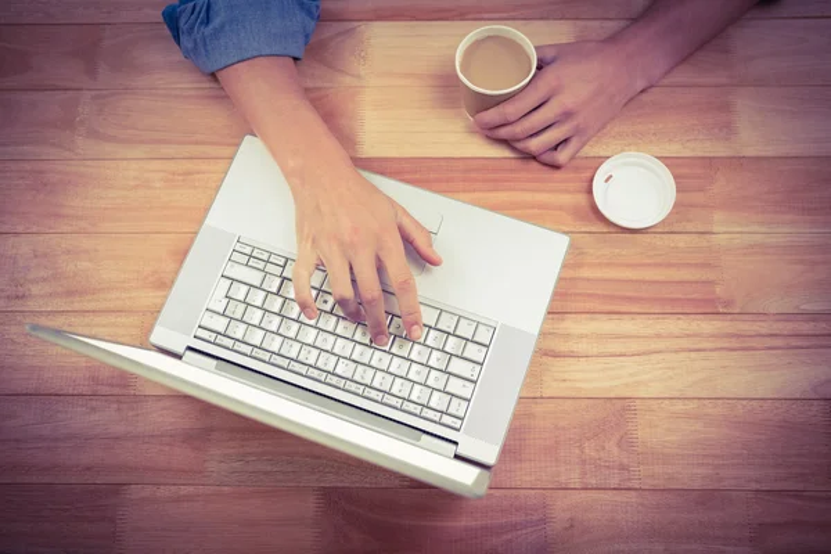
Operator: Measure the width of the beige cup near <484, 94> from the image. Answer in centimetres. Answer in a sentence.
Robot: The width of the beige cup near <484, 94> is 9.8cm.
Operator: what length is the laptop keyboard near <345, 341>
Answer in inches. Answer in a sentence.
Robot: End to end, the laptop keyboard near <345, 341> spans about 10.6in.
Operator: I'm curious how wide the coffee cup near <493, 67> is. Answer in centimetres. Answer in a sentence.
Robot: In reality, the coffee cup near <493, 67> is 7.9cm wide.
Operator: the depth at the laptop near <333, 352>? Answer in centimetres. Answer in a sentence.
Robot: The laptop near <333, 352> is at a depth of 80.5cm.
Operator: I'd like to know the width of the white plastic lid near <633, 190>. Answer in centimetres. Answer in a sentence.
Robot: In reality, the white plastic lid near <633, 190> is 8.7cm wide.
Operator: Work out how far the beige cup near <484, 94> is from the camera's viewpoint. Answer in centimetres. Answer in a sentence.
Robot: From the viewpoint of this photo, the beige cup near <484, 94> is 82.4cm away.
